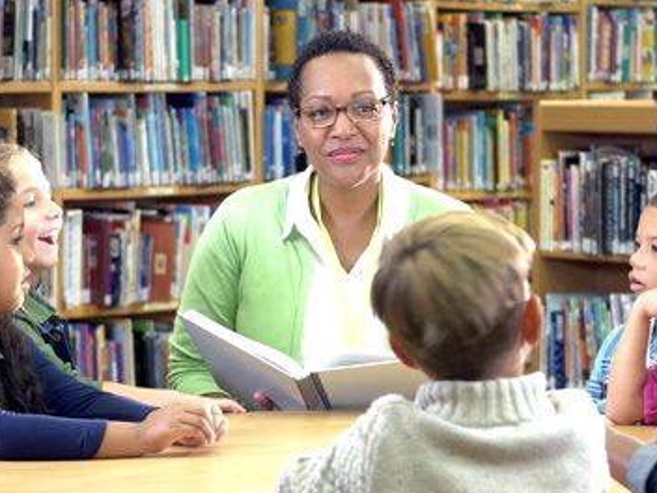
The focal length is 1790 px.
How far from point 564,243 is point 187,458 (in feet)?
9.42

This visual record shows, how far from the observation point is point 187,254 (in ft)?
18.8

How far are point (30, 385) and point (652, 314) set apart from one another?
97 centimetres

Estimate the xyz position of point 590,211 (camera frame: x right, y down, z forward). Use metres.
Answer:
(0.74, -0.10, 5.04)

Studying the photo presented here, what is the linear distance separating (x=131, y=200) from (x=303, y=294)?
246 centimetres

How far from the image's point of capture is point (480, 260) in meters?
1.82

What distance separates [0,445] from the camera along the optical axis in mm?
2431

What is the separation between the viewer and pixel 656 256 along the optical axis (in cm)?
318

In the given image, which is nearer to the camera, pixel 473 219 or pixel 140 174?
pixel 473 219

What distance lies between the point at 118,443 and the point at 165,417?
7 centimetres

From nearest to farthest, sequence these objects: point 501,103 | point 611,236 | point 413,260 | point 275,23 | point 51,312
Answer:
point 413,260 → point 51,312 → point 611,236 → point 275,23 → point 501,103

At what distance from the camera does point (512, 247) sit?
73.0 inches

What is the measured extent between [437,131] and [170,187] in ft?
3.90

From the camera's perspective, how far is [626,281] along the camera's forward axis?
515cm

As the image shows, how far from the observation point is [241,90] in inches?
231

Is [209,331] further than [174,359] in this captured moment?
No

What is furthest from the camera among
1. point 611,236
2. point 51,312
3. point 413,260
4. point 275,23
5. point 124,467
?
point 275,23

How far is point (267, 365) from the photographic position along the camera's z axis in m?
2.76

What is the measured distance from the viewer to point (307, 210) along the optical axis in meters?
3.40

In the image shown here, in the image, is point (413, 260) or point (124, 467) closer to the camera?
point (413, 260)

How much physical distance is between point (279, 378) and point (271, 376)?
2cm

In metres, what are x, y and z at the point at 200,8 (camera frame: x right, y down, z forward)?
(-0.41, -0.76, 5.71)

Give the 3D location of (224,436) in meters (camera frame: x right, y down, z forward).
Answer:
(-0.15, 0.28, 2.64)
